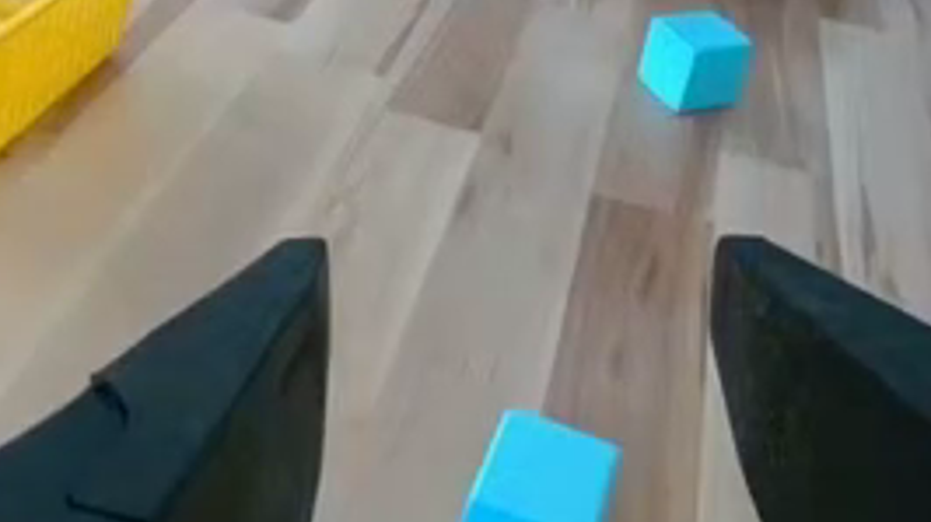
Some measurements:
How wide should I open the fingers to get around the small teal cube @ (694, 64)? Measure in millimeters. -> 42 mm
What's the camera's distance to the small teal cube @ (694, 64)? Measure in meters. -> 0.451 m
